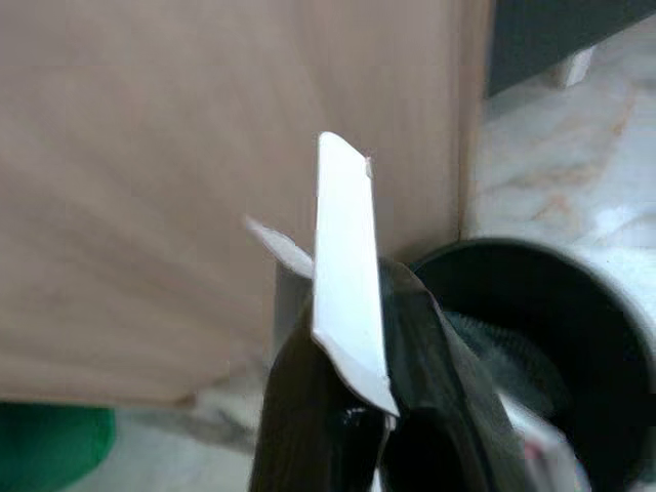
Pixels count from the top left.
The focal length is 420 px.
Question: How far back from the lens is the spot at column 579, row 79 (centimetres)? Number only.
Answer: 85.2

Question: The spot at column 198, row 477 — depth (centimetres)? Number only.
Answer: 77.1

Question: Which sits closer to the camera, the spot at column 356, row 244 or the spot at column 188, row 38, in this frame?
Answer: spot at column 356, row 244

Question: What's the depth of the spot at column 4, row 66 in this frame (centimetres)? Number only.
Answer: 19.5

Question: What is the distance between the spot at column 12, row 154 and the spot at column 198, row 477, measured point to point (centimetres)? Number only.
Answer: 73.1

